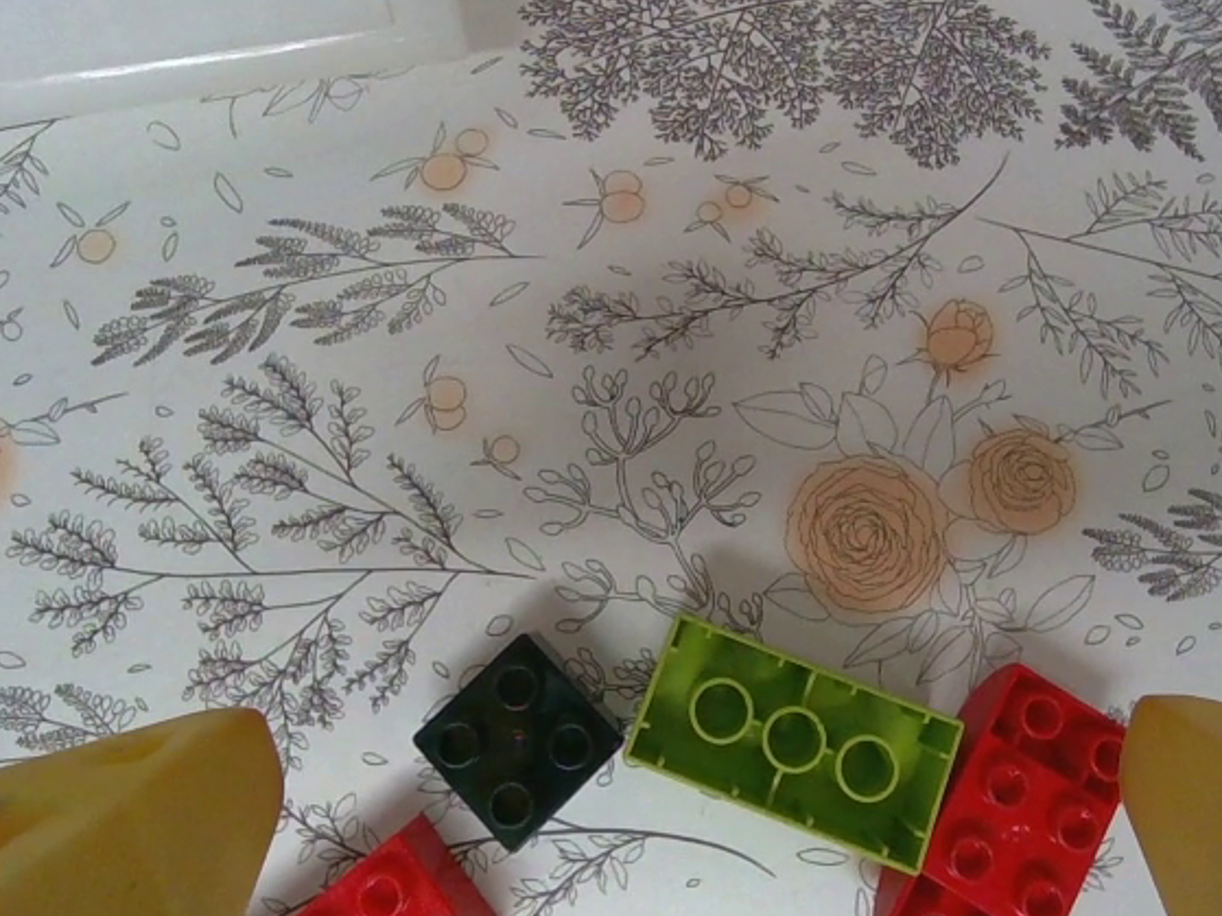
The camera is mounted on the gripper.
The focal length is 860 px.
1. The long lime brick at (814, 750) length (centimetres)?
6.3
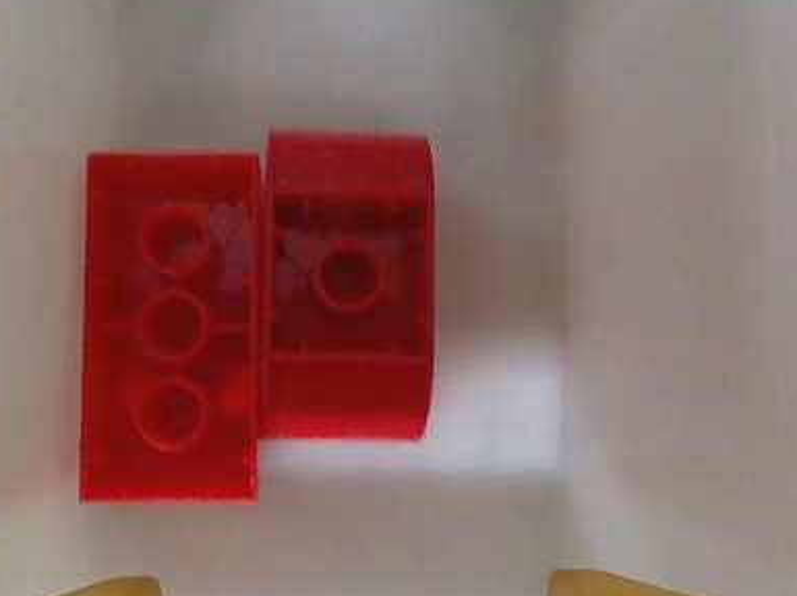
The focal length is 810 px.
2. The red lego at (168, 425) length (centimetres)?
6.3
